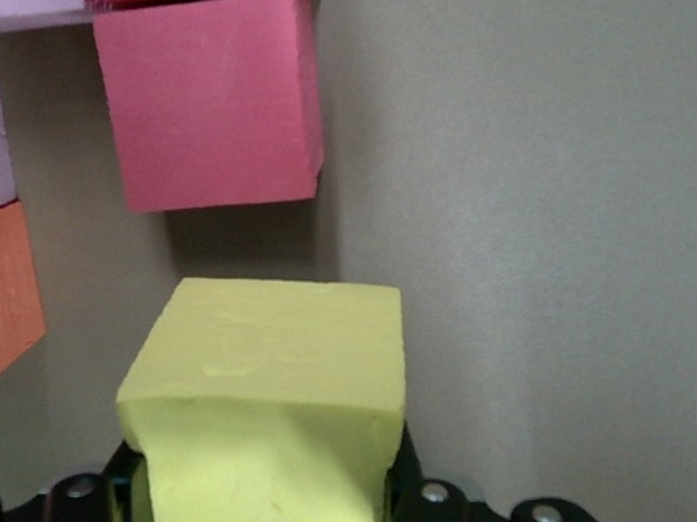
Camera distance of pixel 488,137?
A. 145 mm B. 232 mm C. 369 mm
B. 232 mm

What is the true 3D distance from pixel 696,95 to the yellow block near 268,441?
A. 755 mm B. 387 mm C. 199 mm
C. 199 mm

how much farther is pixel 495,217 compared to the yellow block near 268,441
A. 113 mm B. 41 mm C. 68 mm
A. 113 mm

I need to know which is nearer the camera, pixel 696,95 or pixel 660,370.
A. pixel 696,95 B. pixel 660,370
A. pixel 696,95

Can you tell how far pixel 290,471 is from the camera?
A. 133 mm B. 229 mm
A. 133 mm

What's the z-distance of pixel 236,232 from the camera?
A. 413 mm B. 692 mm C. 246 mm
C. 246 mm

